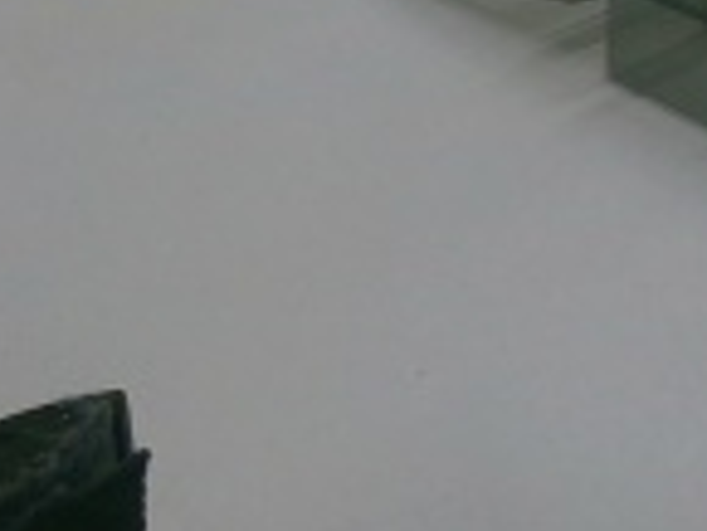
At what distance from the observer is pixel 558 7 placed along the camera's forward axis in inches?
13.71

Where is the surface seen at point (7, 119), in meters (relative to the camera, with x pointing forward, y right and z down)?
(0.324, -0.094, -0.040)

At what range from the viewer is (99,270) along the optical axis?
0.267 meters

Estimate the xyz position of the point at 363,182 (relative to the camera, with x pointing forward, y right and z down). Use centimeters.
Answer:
(28.4, 0.4, -2.1)

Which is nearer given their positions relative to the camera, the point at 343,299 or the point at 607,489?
the point at 607,489

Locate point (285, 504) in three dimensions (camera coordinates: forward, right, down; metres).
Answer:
(0.204, -0.012, 0.046)

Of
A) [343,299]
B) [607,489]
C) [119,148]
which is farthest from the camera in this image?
[119,148]

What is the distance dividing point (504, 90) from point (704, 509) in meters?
0.159

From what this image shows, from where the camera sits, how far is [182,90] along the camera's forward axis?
0.329 m

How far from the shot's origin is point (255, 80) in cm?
33.0

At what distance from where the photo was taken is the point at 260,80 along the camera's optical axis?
13.00 inches

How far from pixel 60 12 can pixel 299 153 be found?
4.68 inches

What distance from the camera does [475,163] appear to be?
0.286 meters

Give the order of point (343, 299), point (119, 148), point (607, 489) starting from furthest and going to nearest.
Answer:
point (119, 148)
point (343, 299)
point (607, 489)

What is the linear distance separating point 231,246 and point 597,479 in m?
0.113

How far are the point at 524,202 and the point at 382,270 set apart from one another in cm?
4.3

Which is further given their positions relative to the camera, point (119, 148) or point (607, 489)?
point (119, 148)

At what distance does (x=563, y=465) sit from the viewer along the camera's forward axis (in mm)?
203

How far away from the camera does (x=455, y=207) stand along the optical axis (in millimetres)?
272

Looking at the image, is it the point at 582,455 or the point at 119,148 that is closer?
the point at 582,455

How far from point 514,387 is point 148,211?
0.111m

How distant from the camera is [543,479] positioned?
7.89 inches

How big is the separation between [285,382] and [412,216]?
0.205 ft
